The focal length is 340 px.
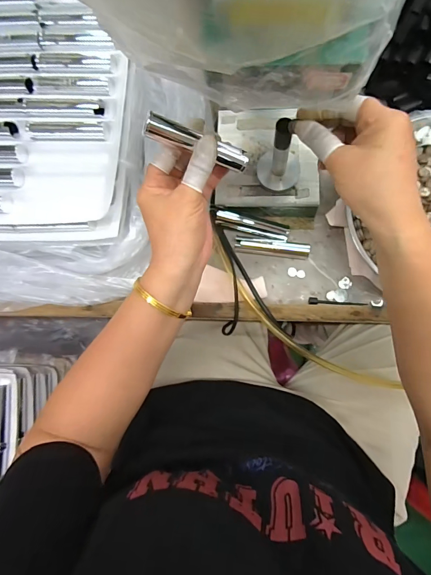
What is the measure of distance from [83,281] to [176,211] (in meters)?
0.184

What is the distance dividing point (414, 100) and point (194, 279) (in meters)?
0.372

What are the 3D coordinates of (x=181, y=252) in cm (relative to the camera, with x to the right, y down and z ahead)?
(-2.8, -3.0, 28.6)

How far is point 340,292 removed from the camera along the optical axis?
417 millimetres

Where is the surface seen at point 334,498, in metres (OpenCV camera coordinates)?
(0.092, 0.160, 0.270)

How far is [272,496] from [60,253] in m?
0.334

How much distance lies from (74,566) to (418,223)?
314 mm

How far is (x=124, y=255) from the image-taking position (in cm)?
38.3

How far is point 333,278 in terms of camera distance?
0.419m

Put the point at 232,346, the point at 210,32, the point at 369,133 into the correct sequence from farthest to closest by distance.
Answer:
the point at 232,346, the point at 369,133, the point at 210,32

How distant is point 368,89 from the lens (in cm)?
42.6

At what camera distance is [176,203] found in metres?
0.280

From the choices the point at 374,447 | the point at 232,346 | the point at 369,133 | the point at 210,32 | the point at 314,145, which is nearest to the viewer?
the point at 210,32

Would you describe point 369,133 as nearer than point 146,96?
Yes

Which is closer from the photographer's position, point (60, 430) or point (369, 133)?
point (369, 133)

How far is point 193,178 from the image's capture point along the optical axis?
0.907 feet

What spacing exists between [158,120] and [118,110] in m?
0.169

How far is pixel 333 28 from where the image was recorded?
152 mm

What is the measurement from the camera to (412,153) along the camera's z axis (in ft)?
0.772

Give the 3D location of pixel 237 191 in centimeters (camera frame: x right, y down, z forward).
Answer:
(2.7, -11.5, 39.9)

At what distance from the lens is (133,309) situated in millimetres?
313

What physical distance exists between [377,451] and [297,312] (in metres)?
0.219

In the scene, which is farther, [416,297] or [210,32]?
[416,297]
